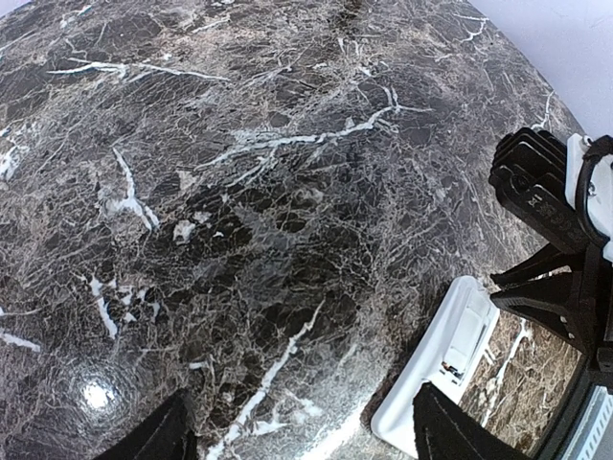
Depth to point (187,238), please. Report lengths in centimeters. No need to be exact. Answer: 20 cm
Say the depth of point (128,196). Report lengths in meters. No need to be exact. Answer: 0.20 m
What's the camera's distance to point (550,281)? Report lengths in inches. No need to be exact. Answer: 5 in
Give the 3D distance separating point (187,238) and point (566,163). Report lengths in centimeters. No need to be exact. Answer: 20 cm
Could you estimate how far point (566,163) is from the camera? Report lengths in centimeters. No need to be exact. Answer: 9 cm
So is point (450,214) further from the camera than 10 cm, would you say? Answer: yep
